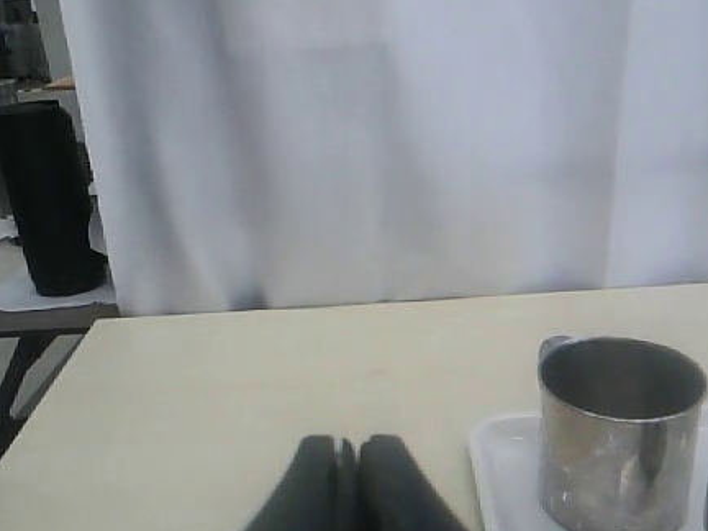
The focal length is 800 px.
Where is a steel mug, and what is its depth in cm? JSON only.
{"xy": [621, 400], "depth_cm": 46.8}
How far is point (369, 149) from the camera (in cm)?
67.2
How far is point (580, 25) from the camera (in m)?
0.619
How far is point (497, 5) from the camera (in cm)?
61.3
